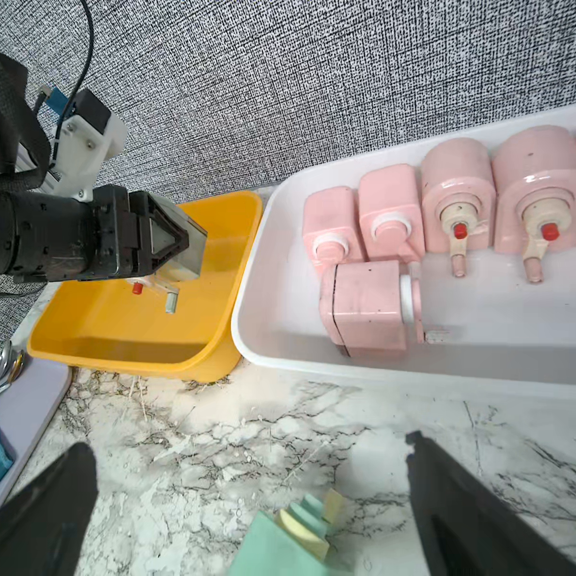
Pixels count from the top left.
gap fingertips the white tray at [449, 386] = 17.3 cm
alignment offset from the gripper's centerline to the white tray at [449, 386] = right: 12.8 cm, down: 6.3 cm
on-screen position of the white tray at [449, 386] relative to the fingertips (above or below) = above
